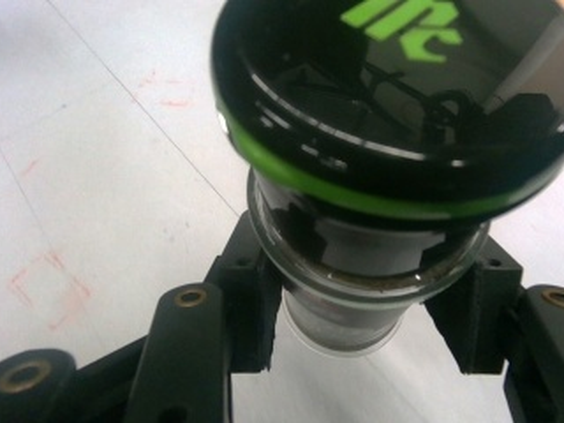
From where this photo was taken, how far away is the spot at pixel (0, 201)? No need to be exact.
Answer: 25 cm
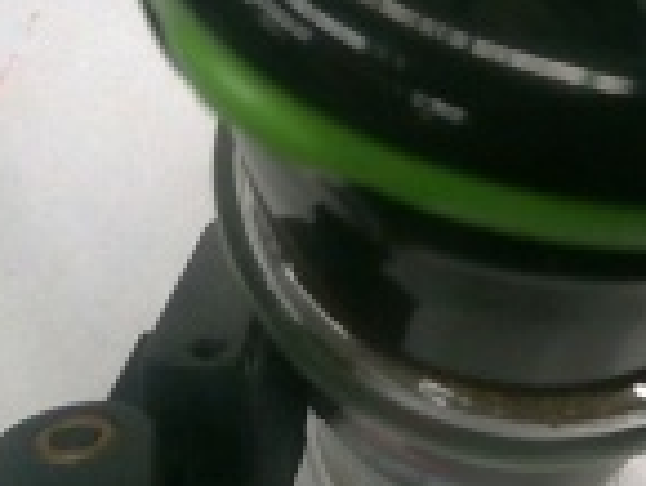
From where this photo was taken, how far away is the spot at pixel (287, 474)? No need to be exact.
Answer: 8 cm
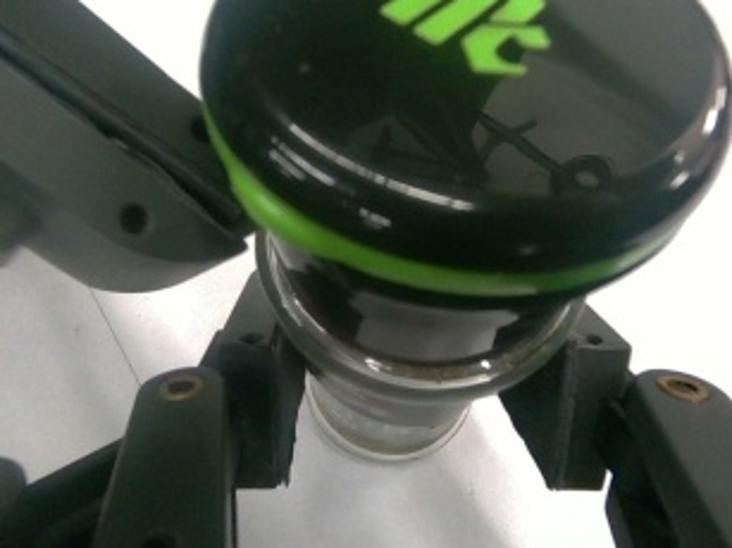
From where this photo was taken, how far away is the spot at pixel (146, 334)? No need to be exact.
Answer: 14 cm
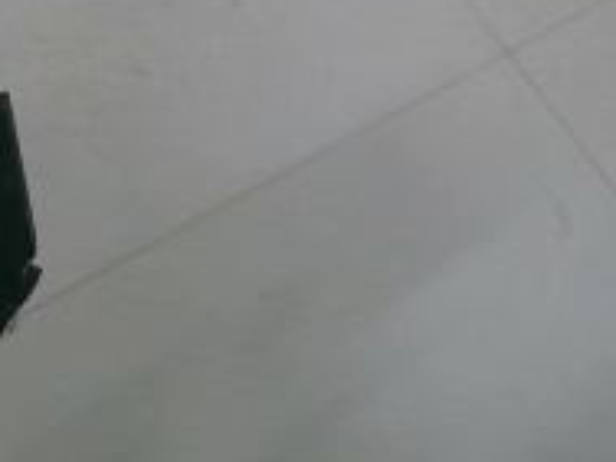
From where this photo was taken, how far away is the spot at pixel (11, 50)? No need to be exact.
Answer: 18 cm
